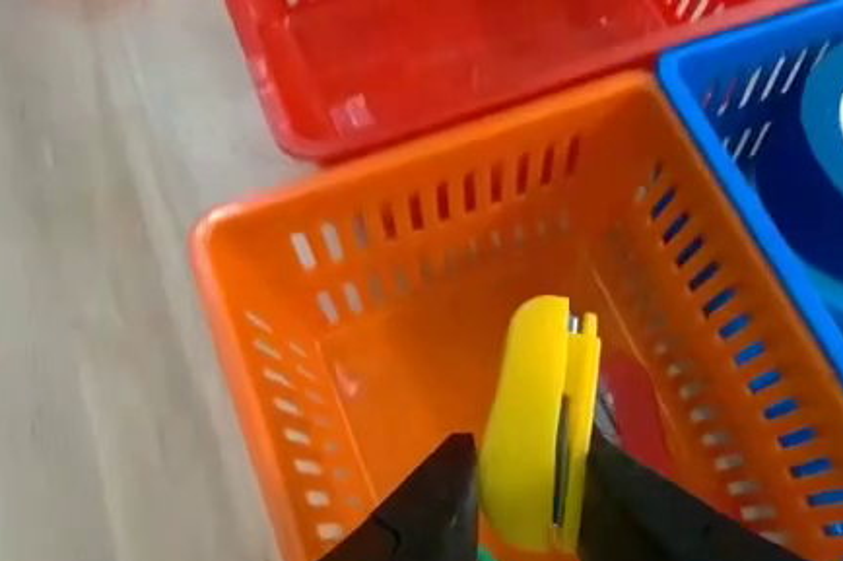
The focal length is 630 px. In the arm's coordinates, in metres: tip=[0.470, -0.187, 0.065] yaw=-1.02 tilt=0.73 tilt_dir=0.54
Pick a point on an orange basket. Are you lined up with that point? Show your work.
Orange basket: at (371, 270)
Where the gripper would land if it went straight down: (532, 457)
Offset right in the image ≈ -0.037 m
Offset up in the image ≈ 0.057 m
Image right, in the arm's axes = (cos(yaw), sin(yaw)) = (cos(-1.02), sin(-1.02)) = (0.523, -0.852)
Image up, in the arm's axes = (-sin(yaw), cos(yaw)) = (0.852, 0.523)
Move = offset right * image right + offset up * image up = -0.037 * (0.523, -0.852) + 0.057 * (0.852, 0.523) = (0.029, 0.061) m
Goal = tip + move = (0.470, -0.187) + (0.029, 0.061) = (0.499, -0.126) m
Length of the move = sqrt(0.029^2 + 0.061^2) = 0.068 m
Lined up (within 0.02 m)? 0.068 >= 0.02, so no
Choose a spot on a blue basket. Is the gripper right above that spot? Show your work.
Blue basket: at (735, 76)
Where the gripper would land if it went straight down: (532, 457)
Offset right in the image ≈ 0.055 m
Offset up in the image ≈ 0.100 m
Image right, in the arm's axes = (cos(yaw), sin(yaw)) = (cos(-1.02), sin(-1.02)) = (0.523, -0.852)
Image up, in the arm's axes = (-sin(yaw), cos(yaw)) = (0.852, 0.523)
Move = offset right * image right + offset up * image up = 0.055 * (0.523, -0.852) + 0.100 * (0.852, 0.523) = (0.114, 0.005) m
Goal = tip + move = (0.470, -0.187) + (0.114, 0.005) = (0.584, -0.182) m
Length of the move = sqrt(0.114^2 + 0.005^2) = 0.114 m
Lined up (within 0.02 m)? 0.114 >= 0.02, so no
